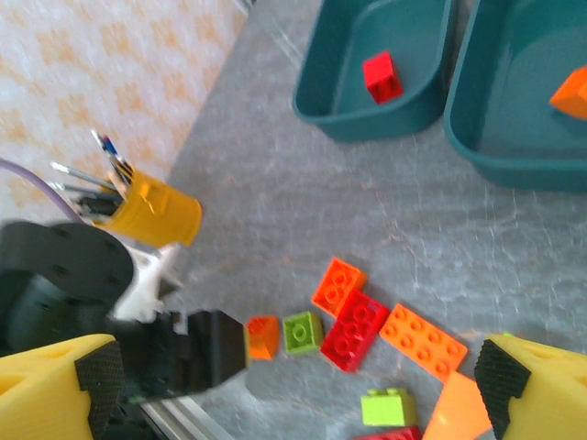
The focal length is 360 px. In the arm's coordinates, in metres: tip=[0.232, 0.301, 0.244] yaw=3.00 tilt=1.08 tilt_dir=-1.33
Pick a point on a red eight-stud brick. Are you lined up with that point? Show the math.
Red eight-stud brick: at (356, 330)
Going straight down, the gripper lands at: (470, 388)
Gap right in the image ≈ -0.088 m
Gap up in the image ≈ 0.051 m
Image right, in the arm's axes = (cos(yaw), sin(yaw)) = (cos(3.00), sin(3.00)) = (-0.990, 0.141)
Image up, in the arm's axes = (-sin(yaw), cos(yaw)) = (-0.141, -0.990)
Move = gap right × image right + gap up × image up = -0.088 × (-0.990, 0.141) + 0.051 × (-0.141, -0.990) = (0.080, -0.063) m
New position = tip + move = (0.232, 0.301) + (0.080, -0.063) = (0.312, 0.238) m
Length of the move = √(0.080² + (-0.063)²) = 0.102 m
Lined up (within 0.02 m)? 0.102 ≥ 0.02, so no
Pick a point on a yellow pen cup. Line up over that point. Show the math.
Yellow pen cup: at (156, 213)
Going straight down, the gripper lands at: (470, 388)
Gap right in the image ≈ -0.325 m
Gap up in the image ≈ 0.216 m
Image right, in the arm's axes = (cos(yaw), sin(yaw)) = (cos(3.00), sin(3.00)) = (-0.990, 0.141)
Image up, in the arm's axes = (-sin(yaw), cos(yaw)) = (-0.141, -0.990)
Move = gap right × image right + gap up × image up = -0.325 × (-0.990, 0.141) + 0.216 × (-0.141, -0.990) = (0.291, -0.260) m
New position = tip + move = (0.232, 0.301) + (0.291, -0.260) = (0.523, 0.041) m
Length of the move = √(0.291² + (-0.260)²) = 0.390 m
Already lined up (within 0.02 m)? 0.390 ≥ 0.02, so no
